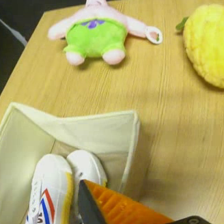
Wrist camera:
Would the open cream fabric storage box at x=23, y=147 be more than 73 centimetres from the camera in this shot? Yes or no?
No
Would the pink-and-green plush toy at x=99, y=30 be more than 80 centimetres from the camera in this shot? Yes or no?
No
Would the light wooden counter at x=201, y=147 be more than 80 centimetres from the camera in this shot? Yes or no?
No
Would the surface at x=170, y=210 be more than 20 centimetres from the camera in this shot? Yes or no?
Yes
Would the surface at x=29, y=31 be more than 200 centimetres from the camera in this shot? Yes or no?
No
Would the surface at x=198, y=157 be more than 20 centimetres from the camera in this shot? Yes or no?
Yes
